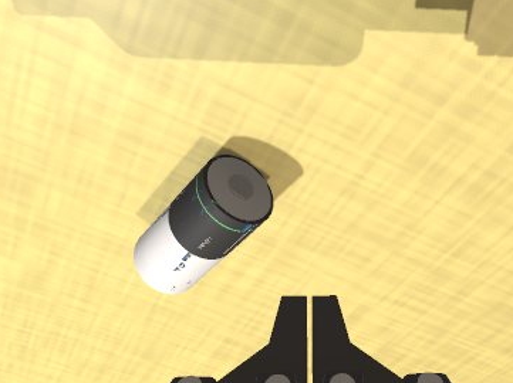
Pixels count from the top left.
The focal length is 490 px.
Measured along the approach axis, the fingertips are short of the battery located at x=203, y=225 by 7 centimeters.
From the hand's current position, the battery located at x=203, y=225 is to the left.
